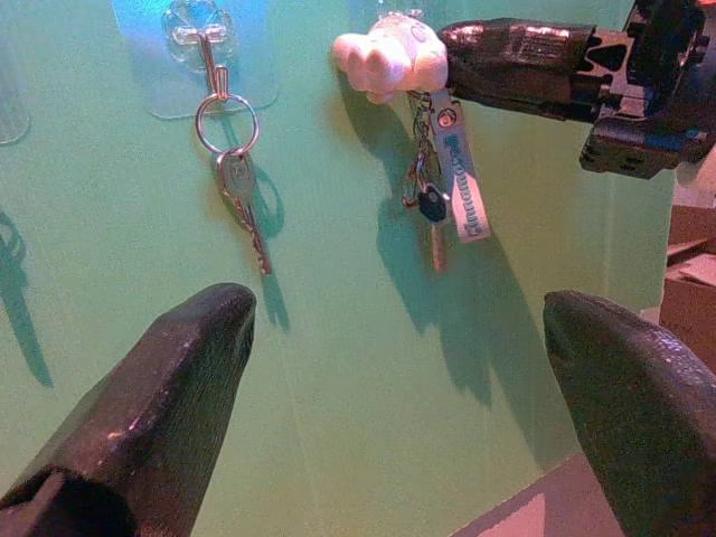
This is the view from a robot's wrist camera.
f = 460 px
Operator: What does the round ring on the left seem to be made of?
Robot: Shiny metal
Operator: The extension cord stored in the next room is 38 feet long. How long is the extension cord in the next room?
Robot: It is 38 feet long.
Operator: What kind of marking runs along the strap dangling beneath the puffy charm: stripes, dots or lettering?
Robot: Lettering
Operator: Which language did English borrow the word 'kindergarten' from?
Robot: German
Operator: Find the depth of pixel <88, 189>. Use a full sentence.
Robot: Looking through the camera, pixel <88, 189> is about 16.2 cm away.
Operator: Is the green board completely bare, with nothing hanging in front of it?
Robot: No, there are keys hanging in front of it.
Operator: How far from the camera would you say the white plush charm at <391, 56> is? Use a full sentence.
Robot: The photo places the white plush charm at <391, 56> at a depth of 16.5 cm.
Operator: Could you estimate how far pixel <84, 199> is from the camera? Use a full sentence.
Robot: Seen from the camera, pixel <84, 199> lies at a depth of 16.2 cm.
